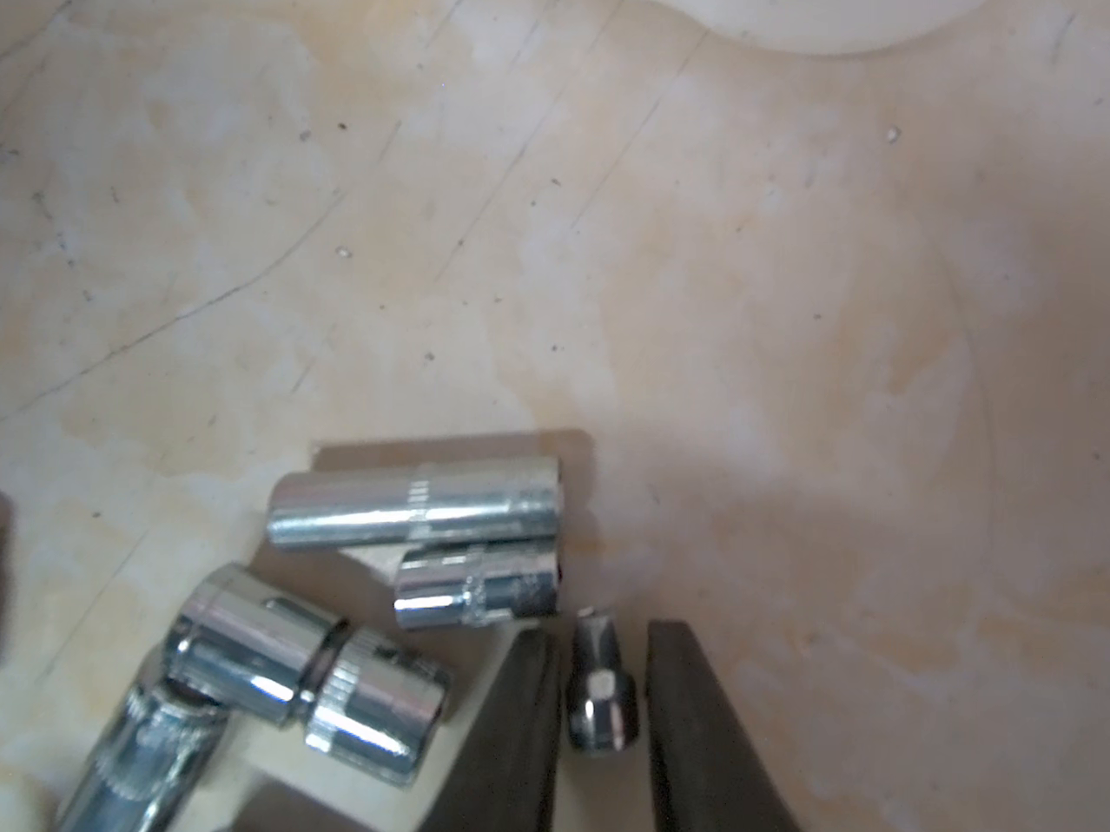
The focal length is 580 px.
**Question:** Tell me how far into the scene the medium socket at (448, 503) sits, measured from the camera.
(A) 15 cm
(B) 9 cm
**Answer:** B

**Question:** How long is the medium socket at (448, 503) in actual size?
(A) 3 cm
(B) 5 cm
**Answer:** B

